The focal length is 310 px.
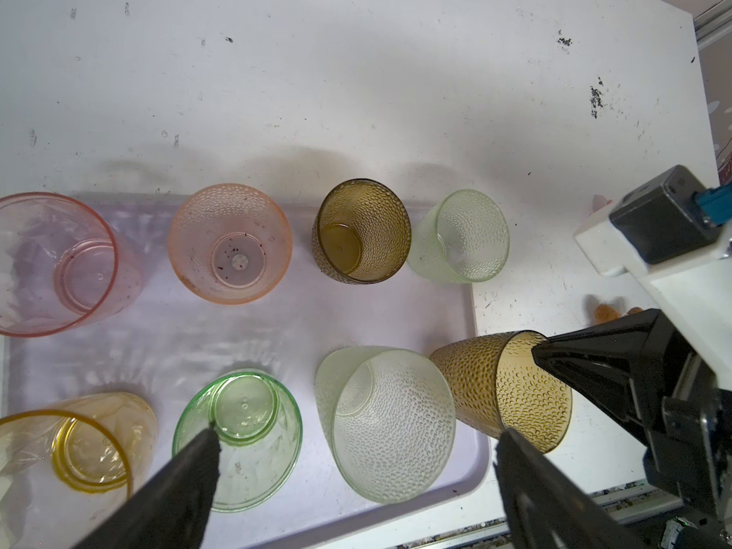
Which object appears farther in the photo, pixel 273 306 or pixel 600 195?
pixel 600 195

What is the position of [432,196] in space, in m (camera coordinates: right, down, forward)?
(0.073, -0.081, 0.345)

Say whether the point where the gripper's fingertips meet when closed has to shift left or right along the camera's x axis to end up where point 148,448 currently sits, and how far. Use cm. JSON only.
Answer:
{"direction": "left", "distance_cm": 13.5}

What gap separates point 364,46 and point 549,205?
0.950 ft

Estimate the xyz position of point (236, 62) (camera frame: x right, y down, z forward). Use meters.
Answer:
(-0.124, -0.189, 0.287)

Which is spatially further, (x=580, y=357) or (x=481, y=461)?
(x=481, y=461)

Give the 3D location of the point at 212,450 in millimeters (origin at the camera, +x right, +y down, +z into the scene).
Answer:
(-46, 49, 91)

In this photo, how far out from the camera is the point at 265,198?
0.664ft

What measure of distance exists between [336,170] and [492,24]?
11.91 inches

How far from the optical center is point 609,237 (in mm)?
161

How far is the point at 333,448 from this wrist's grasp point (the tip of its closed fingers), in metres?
0.08

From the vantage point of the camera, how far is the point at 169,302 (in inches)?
9.68

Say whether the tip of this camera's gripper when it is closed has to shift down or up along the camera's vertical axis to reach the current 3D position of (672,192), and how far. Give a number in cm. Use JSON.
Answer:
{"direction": "up", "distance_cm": 8.2}

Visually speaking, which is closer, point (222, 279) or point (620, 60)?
point (222, 279)

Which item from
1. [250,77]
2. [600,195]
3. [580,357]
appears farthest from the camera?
[600,195]

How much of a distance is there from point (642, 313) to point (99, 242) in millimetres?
386

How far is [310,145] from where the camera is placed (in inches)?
11.93

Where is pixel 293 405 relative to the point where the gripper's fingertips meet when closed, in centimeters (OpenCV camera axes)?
(-4.4, 3.1, 10.6)

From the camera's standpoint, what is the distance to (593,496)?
0.38 metres

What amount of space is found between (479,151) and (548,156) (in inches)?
4.36

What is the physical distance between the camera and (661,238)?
0.15 m

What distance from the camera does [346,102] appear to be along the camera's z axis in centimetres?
32.1

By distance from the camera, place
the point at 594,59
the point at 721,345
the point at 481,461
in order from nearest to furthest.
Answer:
the point at 721,345, the point at 481,461, the point at 594,59

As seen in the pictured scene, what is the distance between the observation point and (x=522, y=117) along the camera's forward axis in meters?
0.41

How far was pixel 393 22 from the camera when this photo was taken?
1.158 ft

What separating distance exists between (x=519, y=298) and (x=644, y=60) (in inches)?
18.40

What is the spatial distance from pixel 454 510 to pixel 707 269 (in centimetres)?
28.9
